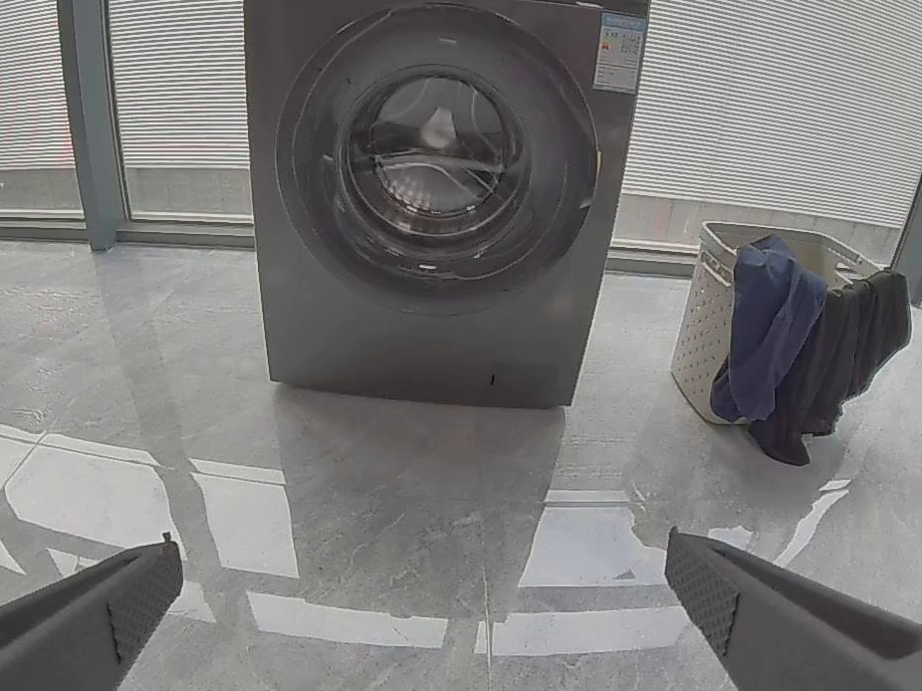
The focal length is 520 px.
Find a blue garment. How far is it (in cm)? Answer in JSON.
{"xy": [782, 301], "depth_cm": 74.9}
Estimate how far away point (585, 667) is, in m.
0.534
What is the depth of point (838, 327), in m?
0.778
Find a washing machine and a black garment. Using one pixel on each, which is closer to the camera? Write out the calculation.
Washing machine: at (443, 67), depth: about 69.0 cm
Black garment: at (867, 317), depth: about 77.8 cm
Depths: 69.0 < 77.8
Closer: washing machine
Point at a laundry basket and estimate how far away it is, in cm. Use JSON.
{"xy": [702, 348], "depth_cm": 96.1}
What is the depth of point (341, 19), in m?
0.682
